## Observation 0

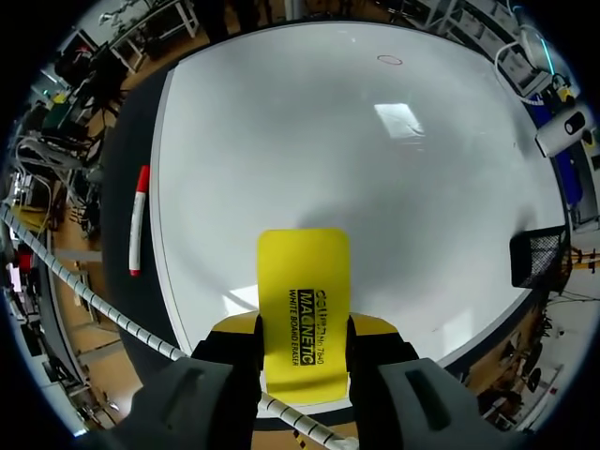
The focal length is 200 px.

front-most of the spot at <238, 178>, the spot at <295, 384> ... The spot at <295, 384>.
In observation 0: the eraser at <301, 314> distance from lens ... 9.0 centimetres.
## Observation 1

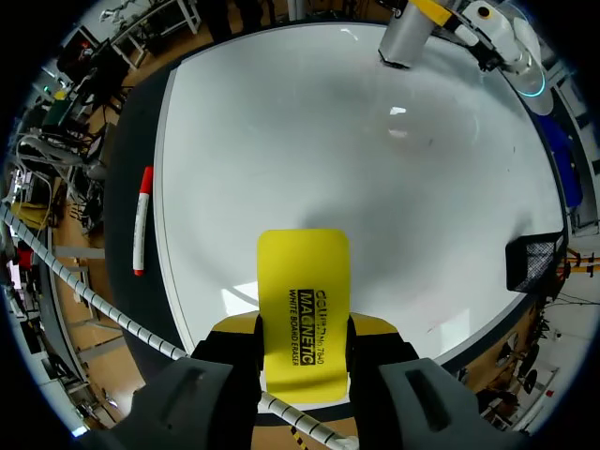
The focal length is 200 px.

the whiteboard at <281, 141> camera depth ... 19.3 centimetres.
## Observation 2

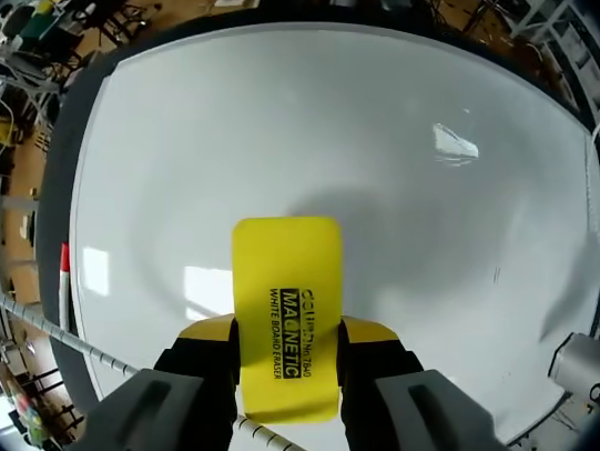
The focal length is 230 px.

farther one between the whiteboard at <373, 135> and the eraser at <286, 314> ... The whiteboard.
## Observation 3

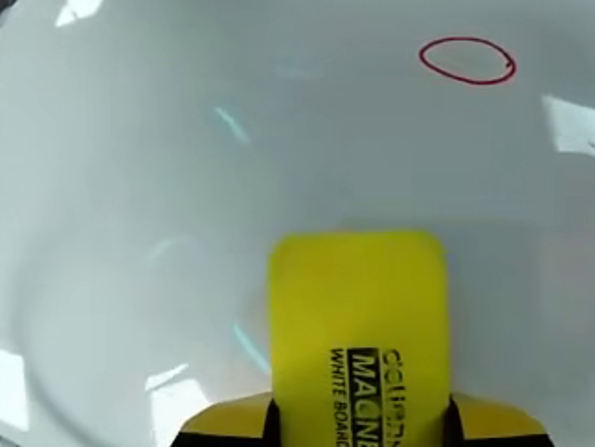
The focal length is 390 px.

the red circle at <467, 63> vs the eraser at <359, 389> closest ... The eraser.
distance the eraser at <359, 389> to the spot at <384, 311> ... 2.1 centimetres.
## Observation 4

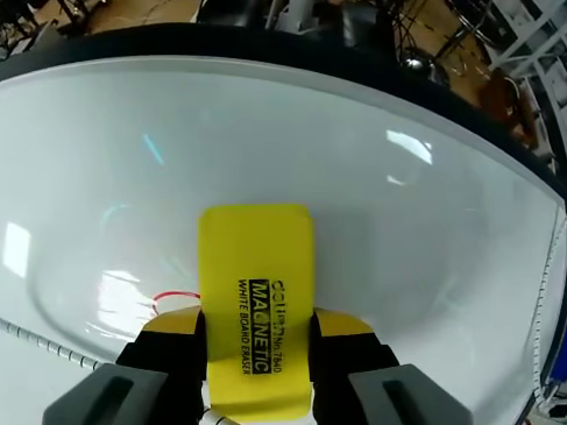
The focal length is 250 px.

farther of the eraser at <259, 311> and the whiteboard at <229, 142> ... The whiteboard.
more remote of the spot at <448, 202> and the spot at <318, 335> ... The spot at <448, 202>.
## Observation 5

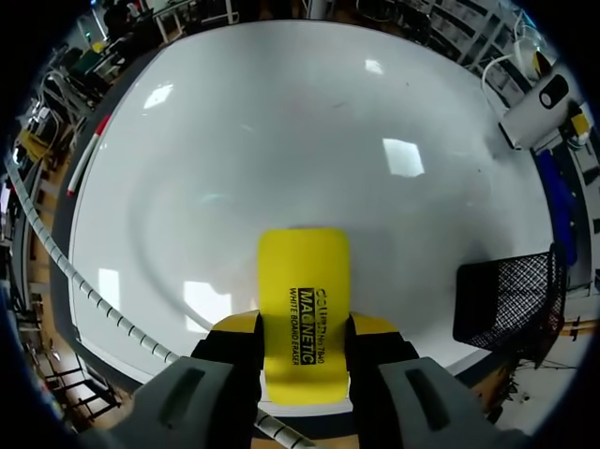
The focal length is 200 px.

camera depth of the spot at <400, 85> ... 18.4 centimetres.
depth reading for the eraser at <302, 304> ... 9.1 centimetres.
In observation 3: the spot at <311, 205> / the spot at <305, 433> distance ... 7.8 centimetres.
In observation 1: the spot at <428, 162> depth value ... 18.5 centimetres.
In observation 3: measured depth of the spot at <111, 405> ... 13.3 centimetres.
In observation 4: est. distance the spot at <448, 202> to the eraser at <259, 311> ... 14.5 centimetres.
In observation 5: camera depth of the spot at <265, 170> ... 14.3 centimetres.
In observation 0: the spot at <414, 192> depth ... 17.5 centimetres.
